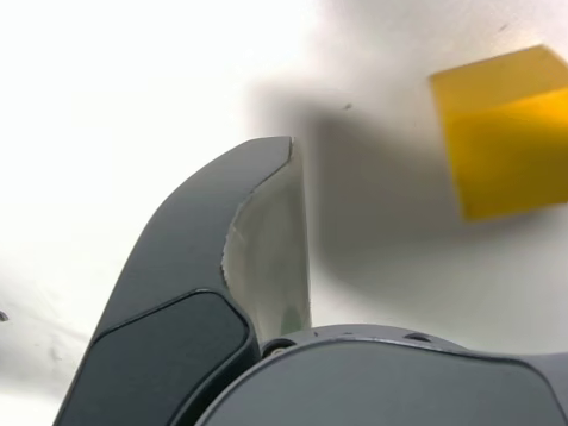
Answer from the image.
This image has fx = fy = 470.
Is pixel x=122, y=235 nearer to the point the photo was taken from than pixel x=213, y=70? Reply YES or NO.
NO
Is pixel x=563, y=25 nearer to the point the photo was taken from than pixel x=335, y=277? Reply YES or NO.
YES
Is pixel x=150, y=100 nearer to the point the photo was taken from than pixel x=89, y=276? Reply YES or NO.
YES
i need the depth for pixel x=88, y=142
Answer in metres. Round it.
0.21m
